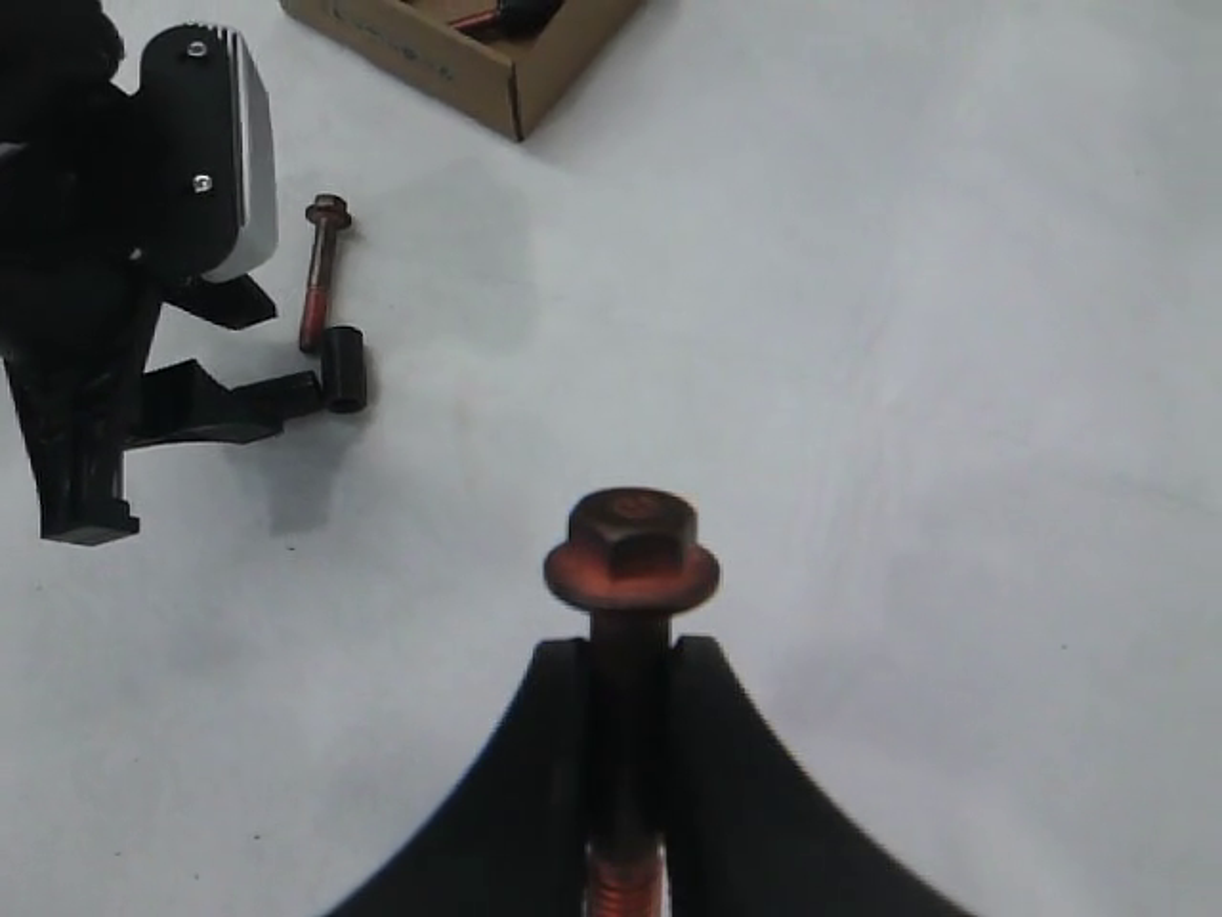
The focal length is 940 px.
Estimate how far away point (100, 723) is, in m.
0.360
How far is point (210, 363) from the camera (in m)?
0.417
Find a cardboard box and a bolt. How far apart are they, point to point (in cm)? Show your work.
Cardboard box: at (506, 85), depth ≈ 42.8 cm
Bolt: at (329, 214), depth ≈ 43.0 cm
Gap across the image ≈ 10.0 cm
Depth gap = 43.0 − 42.8 = 0.2 cm
Distance = √(gap across the image² + depth gap²) = √(10.0² + 0.2²) = 10.0 cm
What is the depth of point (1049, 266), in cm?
44.4
